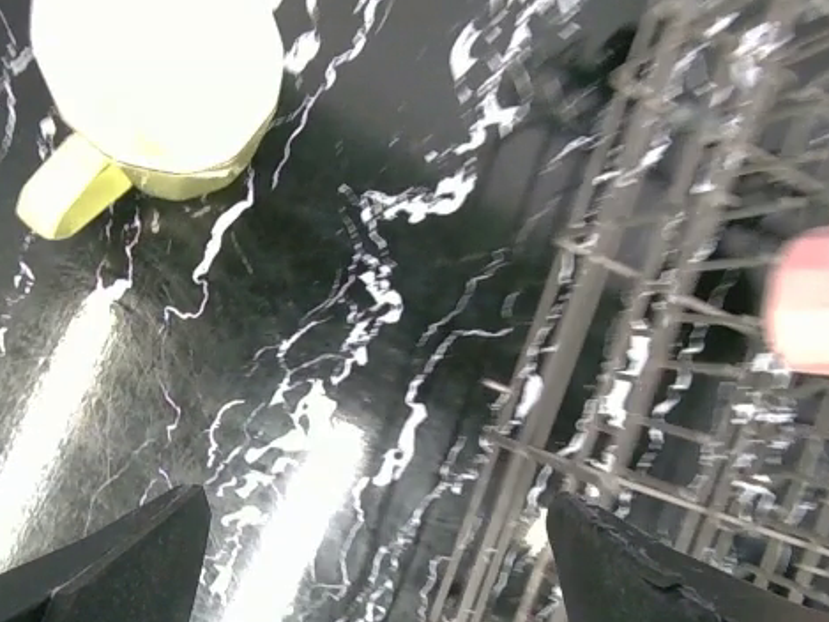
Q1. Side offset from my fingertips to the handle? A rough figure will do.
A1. 11 cm to the left

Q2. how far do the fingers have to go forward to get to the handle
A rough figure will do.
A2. approximately 14 cm

